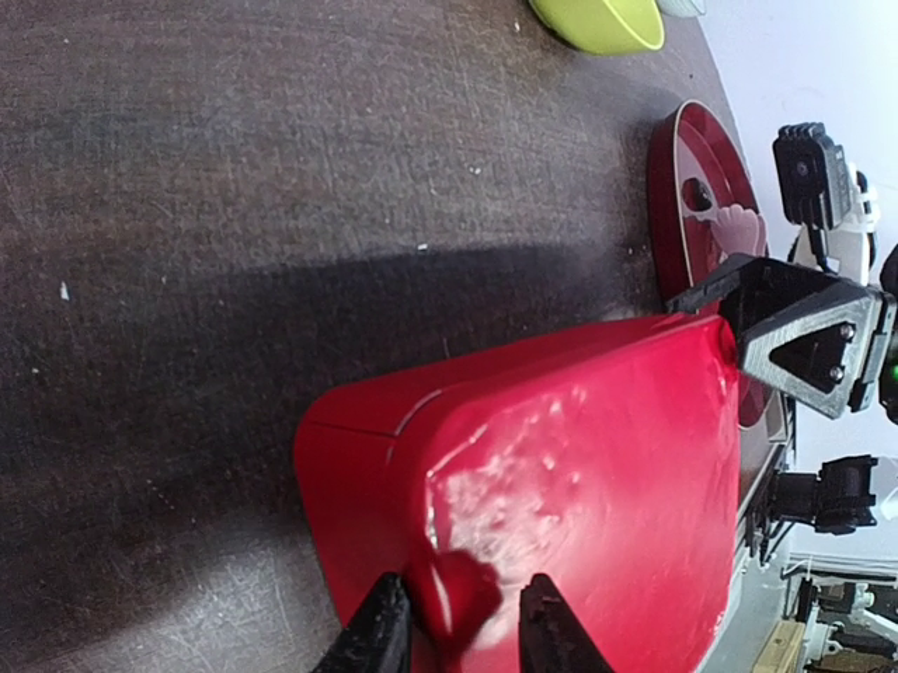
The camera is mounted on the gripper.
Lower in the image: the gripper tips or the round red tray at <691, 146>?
In the image, the gripper tips appear lower than the round red tray at <691, 146>.
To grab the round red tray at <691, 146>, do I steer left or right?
Hmm, right.
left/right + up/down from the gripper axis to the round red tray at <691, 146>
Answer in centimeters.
Move the gripper 21.1 centimeters to the right and 10.5 centimeters up.
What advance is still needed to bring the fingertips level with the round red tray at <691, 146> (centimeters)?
36.4 centimeters from the fingertips.
